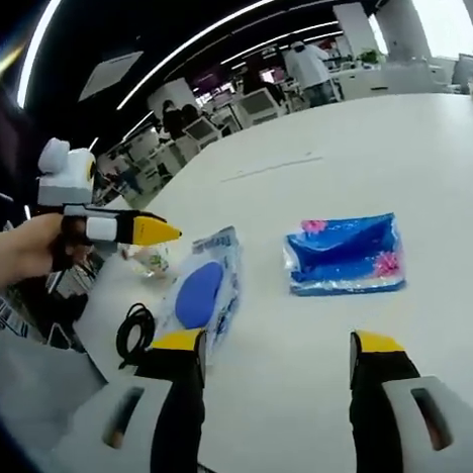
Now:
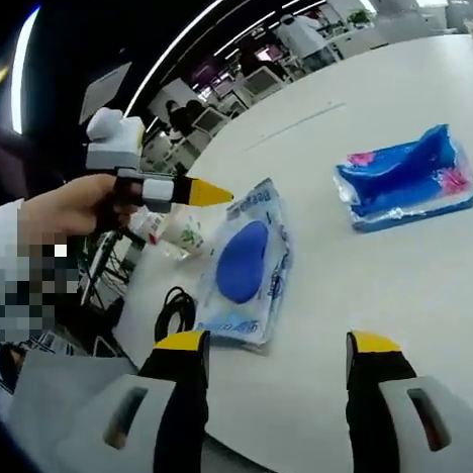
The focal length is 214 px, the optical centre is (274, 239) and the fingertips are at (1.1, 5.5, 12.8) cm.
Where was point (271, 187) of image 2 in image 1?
[232, 234]
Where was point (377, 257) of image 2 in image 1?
[304, 318]
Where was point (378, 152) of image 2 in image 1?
[331, 222]
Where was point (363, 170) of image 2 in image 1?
[309, 242]
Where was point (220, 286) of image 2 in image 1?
[177, 312]
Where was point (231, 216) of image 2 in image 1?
[196, 251]
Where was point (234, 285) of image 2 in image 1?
[189, 314]
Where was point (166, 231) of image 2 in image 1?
[137, 253]
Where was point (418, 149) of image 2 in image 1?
[361, 233]
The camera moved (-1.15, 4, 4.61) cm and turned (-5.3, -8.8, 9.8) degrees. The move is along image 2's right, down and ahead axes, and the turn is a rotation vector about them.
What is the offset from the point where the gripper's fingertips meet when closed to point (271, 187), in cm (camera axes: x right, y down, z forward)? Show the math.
Same point in image 1: (232, 234)
Lens distortion: small
Corrected for the turn = (232, 234) rotated by (5.3, 8.8, -9.8) degrees = (263, 219)
Parallax in y = 219 − 187 = 32 px
Pixels from centre = 219 − 239 = -20 px
Depth = (focal length × move down − pixels from centre × move ahead) ÷ parallax = (214 × 4 − (-20) × 4.61) ÷ 32 = (856 − (-92.2)) ÷ 32 = 948.2 ÷ 32 = 29.6 cm
Right of the camera ≈ -0.5 cm
Down from the camera ≈ -7.4 cm
Offset = (right, down, depth) − fingertips = (-0.5, -7.4, 29.6) − (1.1, 5.5, 12.8) = (-1.6, -12.9, 16.8) cm
Between the fingers? no
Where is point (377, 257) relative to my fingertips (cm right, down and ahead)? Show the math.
Same point in image 1: (304, 318)
Lens distortion: too large to triangulate
Depth by eye ≈ 16.7 cm
Right of the camera ≈ 8.7 cm
Down from the camera ≈ 1.5 cm
Offset = (right, down, depth) − fingertips = (8.7, 1.5, 16.7) − (1.1, 5.5, 12.8) = (7.6, -4.0, 3.9) cm
Between the fingers? no
